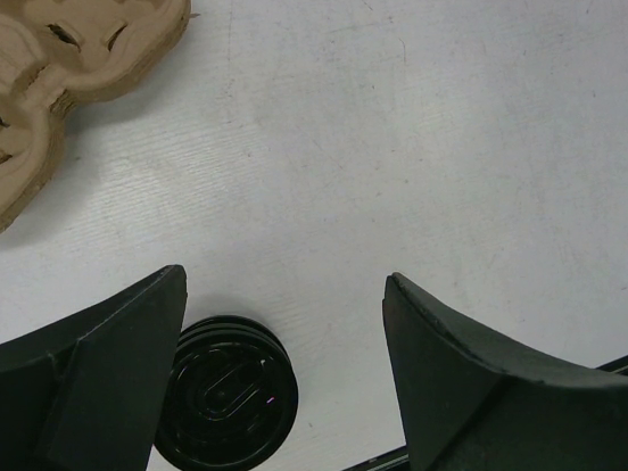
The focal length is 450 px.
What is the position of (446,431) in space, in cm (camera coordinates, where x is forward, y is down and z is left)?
(8.6, 3.7, -2.5)

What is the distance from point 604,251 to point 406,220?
0.592ft

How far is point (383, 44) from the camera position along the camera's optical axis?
33.3 centimetres

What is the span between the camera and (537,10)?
36.1cm

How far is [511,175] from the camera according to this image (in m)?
0.359

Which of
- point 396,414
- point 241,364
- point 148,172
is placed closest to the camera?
point 241,364

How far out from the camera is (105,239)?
29.3 centimetres

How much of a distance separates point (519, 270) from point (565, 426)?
34.2 cm

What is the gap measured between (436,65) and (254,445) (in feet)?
0.978

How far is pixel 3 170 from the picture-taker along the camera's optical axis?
0.736 feet

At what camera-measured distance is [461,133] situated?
0.349m

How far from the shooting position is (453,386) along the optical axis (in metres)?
0.082

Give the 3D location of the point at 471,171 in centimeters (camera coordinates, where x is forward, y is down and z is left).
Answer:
(35.1, -5.0, -12.3)

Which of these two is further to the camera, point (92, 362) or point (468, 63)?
point (468, 63)

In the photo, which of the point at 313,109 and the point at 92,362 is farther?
the point at 313,109

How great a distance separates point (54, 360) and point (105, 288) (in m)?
0.242

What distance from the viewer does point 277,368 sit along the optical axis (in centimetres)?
27.6

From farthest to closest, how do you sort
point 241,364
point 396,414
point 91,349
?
point 396,414
point 241,364
point 91,349

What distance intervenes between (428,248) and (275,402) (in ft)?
0.523

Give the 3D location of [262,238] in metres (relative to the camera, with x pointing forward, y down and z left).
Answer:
(0.316, 0.002, 0.037)

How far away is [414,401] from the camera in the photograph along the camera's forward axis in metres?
0.110

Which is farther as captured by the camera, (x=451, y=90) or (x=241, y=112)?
(x=451, y=90)

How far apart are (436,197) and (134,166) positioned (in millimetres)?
220
